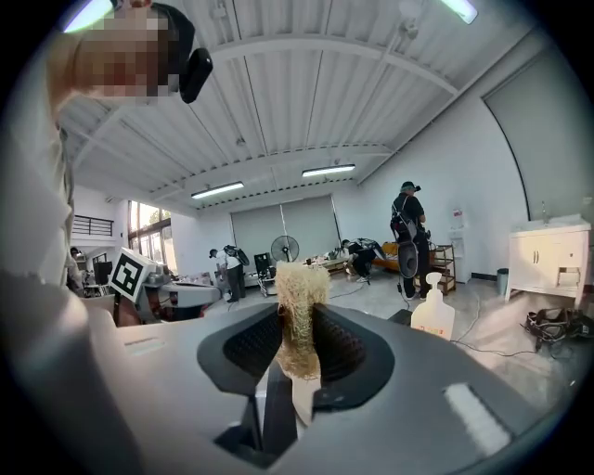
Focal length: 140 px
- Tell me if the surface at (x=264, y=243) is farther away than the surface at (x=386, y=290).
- Yes
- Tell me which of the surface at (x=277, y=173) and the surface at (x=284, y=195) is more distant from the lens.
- The surface at (x=284, y=195)
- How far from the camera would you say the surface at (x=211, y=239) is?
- Around 13.2ft
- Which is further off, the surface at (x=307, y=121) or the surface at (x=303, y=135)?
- The surface at (x=303, y=135)
